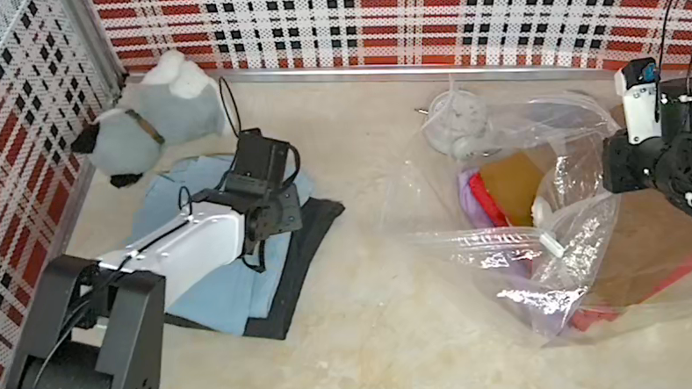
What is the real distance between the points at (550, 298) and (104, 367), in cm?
51.4
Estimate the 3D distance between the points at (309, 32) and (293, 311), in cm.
54.3
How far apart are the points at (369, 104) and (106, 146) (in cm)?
43.7
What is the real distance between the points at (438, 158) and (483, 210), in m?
0.141
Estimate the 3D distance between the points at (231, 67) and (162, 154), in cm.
25.5
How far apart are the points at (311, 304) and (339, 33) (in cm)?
53.3
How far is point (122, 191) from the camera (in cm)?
105.4
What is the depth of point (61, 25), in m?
1.113
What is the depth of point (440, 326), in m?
0.922
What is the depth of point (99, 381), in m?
0.467
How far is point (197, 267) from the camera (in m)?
0.601
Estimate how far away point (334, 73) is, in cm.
131.4
